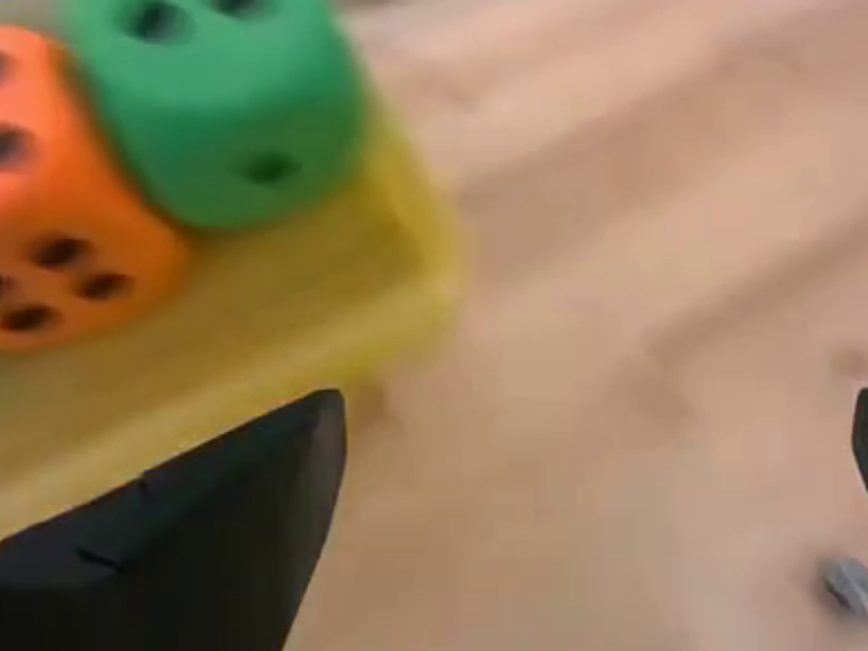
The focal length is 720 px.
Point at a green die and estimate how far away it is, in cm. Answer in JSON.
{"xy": [215, 63], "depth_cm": 21.8}
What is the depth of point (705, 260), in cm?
29.4
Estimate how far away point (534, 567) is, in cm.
24.6
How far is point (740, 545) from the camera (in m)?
0.251
